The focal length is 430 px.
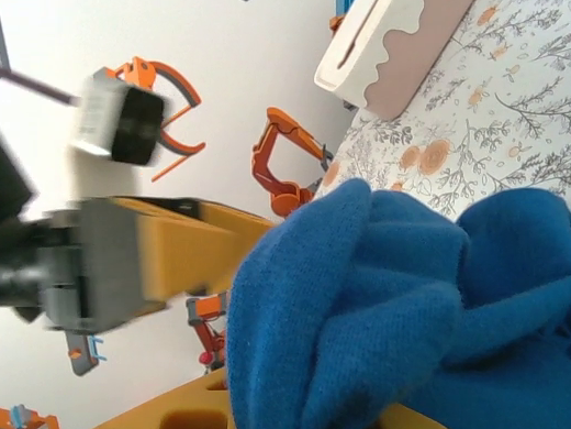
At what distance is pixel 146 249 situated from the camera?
178 mm

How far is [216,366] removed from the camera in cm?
78.1

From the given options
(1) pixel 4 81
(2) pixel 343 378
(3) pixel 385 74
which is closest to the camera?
(2) pixel 343 378

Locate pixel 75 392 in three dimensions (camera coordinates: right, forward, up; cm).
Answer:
(-36.1, 71.4, -30.4)

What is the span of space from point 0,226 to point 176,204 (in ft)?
0.34

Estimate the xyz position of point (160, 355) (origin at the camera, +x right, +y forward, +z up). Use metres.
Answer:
(-0.220, 0.745, -0.249)

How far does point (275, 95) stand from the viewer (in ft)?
2.28

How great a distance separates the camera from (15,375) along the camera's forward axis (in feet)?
2.23

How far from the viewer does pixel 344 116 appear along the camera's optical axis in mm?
735

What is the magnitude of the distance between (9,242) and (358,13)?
1.605 ft

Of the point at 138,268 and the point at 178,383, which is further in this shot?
the point at 178,383

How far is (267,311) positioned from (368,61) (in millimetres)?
481

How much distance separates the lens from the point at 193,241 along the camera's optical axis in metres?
0.18

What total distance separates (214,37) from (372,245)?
0.64 m

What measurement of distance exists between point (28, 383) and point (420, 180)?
68.8cm

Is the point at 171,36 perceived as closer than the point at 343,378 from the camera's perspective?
No

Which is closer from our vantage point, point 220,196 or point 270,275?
point 270,275

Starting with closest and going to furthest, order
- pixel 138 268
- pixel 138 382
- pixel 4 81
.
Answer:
1. pixel 138 268
2. pixel 4 81
3. pixel 138 382

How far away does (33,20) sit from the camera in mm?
577

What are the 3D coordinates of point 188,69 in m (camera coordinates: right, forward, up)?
(-0.146, 0.648, 0.217)

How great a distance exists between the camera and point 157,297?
0.18 m

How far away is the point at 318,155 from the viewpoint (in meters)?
0.74

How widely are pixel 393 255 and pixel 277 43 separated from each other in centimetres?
65.6
